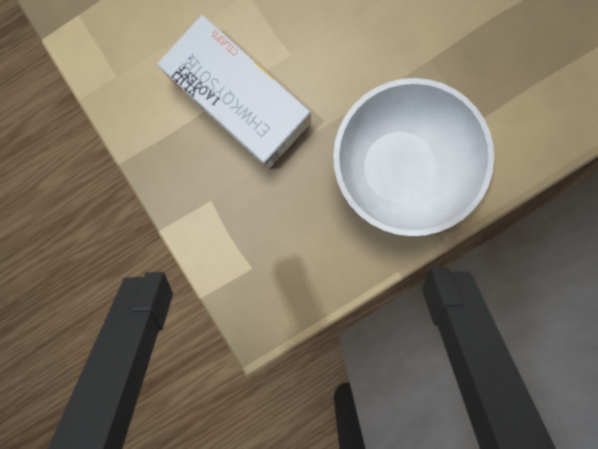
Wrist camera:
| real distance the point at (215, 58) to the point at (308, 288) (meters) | 0.152 |
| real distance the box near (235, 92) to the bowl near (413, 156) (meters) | 0.116 |
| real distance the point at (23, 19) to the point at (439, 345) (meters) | 1.447 |
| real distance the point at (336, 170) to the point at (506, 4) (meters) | 0.162 |
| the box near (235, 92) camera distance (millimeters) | 209 |
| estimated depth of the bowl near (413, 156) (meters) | 0.221 |
